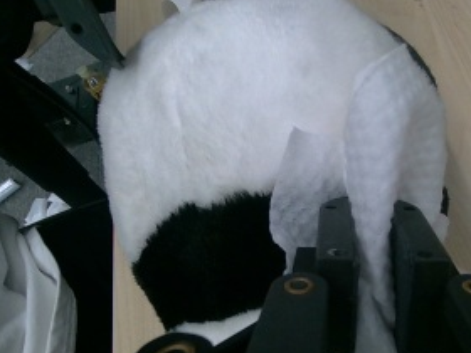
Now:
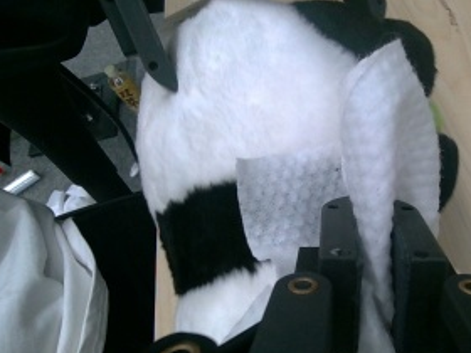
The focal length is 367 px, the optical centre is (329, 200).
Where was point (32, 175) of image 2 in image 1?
[12, 184]
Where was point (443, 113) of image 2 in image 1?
hidden
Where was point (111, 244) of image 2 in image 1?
[79, 251]
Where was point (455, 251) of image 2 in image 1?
hidden
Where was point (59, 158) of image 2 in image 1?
[24, 165]
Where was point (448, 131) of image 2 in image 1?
hidden
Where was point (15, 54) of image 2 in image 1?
out of view
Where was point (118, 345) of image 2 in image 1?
out of view
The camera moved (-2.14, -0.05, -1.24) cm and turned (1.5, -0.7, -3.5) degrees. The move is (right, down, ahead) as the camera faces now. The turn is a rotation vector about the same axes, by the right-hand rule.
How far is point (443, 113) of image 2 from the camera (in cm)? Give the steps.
In image 1: hidden, so can't triangulate
Depth by eye ≈ 27.1 cm
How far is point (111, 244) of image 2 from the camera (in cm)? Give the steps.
In image 1: (79, 251)
Lens distortion: small
Without the rotation = (79, 251) rotated by (-1.5, 0.7, 3.5) degrees = (82, 245)
Shift in x = 82 - 111 = -29 px
Pixels from centre = 82 - 329 = -247 px
Depth = (focal length * move right - pixels from centre * move ahead) / shift = (367 * (-2.14) - (-247) * (-1.24)) / (-29) = (-785.38 - 306.28) / (-29) = -1091.66 / (-29) = 37.6 cm
